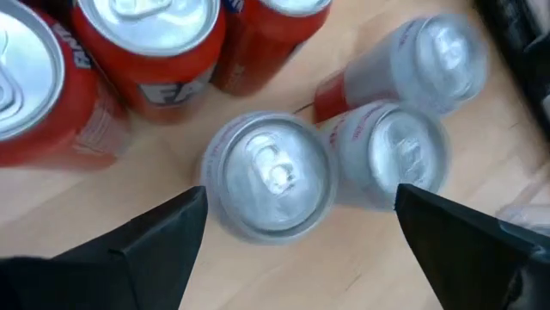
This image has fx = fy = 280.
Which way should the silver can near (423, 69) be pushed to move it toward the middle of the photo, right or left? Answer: left
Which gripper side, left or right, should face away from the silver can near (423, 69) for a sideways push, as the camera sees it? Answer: left
